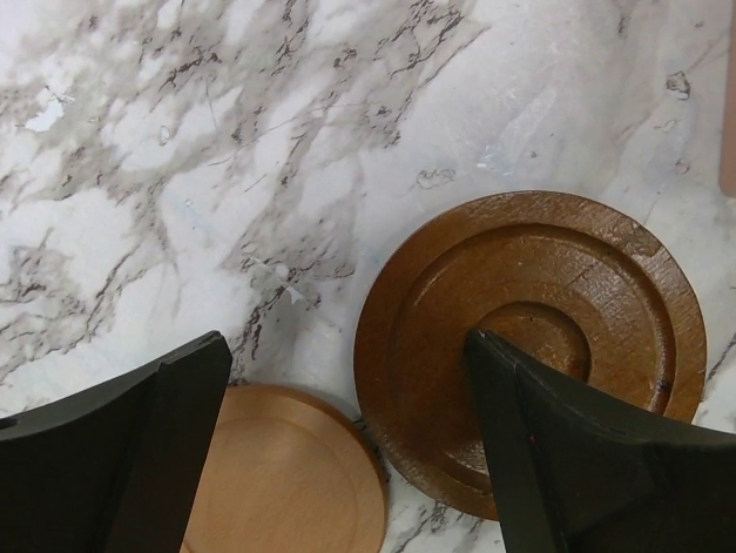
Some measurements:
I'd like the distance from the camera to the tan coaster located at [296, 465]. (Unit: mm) 163 mm
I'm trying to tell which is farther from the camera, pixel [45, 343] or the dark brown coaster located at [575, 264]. pixel [45, 343]
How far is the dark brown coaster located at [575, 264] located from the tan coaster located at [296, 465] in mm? 117 mm
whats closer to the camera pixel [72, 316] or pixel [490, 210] pixel [490, 210]
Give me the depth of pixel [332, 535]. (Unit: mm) 165 mm
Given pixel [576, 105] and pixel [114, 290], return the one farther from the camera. pixel [114, 290]
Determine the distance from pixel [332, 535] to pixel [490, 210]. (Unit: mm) 128 mm
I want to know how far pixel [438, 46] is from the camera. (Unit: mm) 146 mm
